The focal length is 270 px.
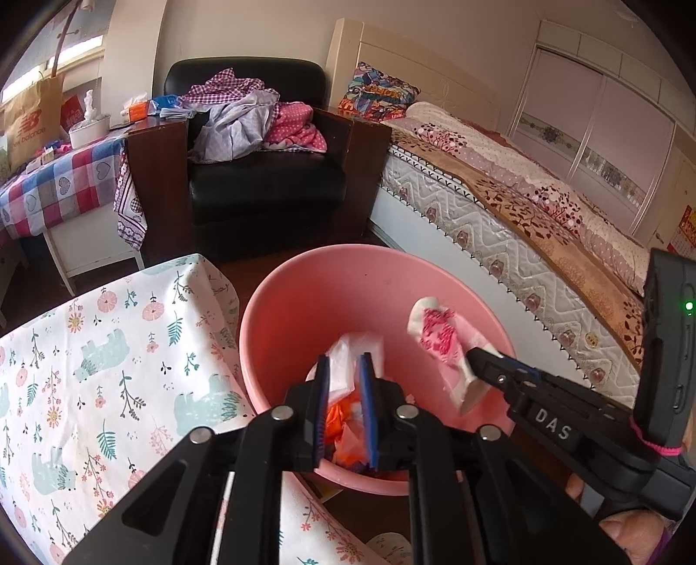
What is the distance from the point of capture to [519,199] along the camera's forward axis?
0.722 m

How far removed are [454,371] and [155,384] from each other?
8.55 inches

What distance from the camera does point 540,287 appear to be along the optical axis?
0.607 meters

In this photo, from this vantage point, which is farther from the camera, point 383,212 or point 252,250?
point 383,212

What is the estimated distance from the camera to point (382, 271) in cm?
28.2

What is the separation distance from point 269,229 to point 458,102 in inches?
71.36

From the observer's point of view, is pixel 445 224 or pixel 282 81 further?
pixel 282 81

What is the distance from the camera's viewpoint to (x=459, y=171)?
79.1cm

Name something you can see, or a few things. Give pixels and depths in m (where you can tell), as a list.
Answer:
- pink bin (305,304): 0.247 m
- bed (522,209): 0.663 m
- floral cloth (87,348)
- checked cloth (57,183)
- white plastic bag (357,352)
- black armchair (261,183): 0.779 m

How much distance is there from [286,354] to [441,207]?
0.801m

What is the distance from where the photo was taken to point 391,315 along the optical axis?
0.309 metres

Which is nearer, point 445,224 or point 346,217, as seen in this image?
point 445,224

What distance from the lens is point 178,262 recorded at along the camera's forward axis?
0.745 feet

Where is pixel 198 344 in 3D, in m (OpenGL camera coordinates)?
(-0.113, -0.038, -0.180)

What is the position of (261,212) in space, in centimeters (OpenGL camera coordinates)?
(-28.3, 27.6, -83.8)

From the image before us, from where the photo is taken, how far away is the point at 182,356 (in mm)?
176

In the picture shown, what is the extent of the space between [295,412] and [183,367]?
0.139m

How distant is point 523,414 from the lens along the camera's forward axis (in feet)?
0.284
